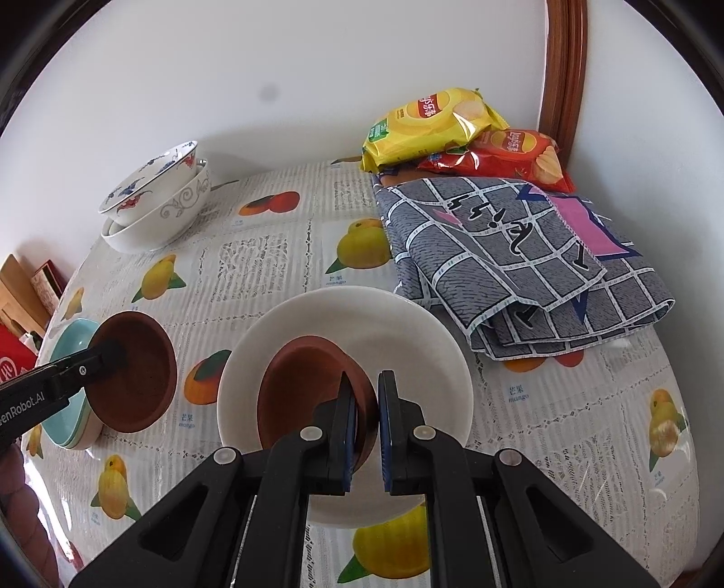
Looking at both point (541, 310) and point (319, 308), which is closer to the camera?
point (319, 308)

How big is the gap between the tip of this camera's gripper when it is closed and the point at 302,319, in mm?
55

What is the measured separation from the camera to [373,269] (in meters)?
0.247

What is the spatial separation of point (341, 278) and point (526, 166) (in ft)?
0.834

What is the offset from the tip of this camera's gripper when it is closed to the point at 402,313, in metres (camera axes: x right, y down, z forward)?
(0.018, -0.034, 0.019)

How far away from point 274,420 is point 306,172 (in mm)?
374

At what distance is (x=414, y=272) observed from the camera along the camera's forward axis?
205mm

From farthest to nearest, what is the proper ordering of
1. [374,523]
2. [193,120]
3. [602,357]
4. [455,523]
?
[193,120] > [602,357] > [374,523] > [455,523]

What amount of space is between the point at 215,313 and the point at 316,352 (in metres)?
0.160

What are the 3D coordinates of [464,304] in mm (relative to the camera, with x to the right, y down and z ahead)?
(52, -2, 143)

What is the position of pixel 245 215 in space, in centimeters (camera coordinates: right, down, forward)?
(-15.6, -11.9, 31.9)

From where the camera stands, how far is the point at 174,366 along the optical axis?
0.122m

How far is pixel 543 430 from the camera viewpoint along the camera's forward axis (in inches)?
5.86

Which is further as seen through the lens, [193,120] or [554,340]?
[193,120]

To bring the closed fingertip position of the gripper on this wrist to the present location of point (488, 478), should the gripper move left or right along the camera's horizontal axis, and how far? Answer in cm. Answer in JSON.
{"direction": "right", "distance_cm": 3.3}

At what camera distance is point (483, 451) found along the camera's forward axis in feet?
0.486

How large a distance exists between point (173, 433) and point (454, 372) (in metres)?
0.208

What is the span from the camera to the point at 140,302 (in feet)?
0.811

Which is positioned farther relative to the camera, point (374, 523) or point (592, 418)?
point (592, 418)

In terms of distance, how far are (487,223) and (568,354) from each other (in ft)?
0.432

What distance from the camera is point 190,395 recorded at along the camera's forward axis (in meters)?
0.182

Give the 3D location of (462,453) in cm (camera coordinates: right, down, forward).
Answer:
(2.6, 4.1, 6.7)

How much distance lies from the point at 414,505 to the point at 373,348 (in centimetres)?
9.1

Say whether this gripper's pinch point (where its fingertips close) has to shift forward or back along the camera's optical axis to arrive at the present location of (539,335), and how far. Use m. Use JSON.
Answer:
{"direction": "forward", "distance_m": 0.038}

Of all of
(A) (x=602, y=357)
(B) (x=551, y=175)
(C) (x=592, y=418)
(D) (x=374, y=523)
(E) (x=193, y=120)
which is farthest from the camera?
(E) (x=193, y=120)

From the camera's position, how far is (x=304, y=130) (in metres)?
0.372

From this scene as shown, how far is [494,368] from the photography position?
0.584 ft
